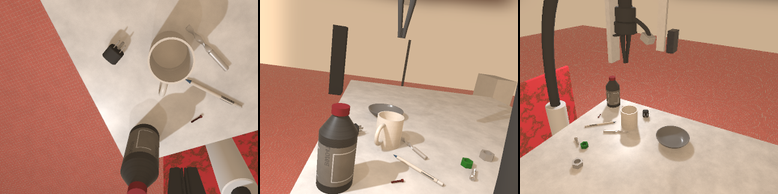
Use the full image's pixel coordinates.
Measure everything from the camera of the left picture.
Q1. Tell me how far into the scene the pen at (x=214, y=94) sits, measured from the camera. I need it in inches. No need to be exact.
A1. ~15 inches

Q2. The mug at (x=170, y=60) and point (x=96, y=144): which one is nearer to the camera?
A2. the mug at (x=170, y=60)

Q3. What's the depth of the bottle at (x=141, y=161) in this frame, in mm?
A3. ~335 millimeters

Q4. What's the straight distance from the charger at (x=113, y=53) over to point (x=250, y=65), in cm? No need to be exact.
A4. ~25 centimeters

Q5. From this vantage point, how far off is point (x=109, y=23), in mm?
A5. ~359 millimeters

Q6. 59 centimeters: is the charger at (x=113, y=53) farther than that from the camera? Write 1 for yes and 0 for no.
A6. 0

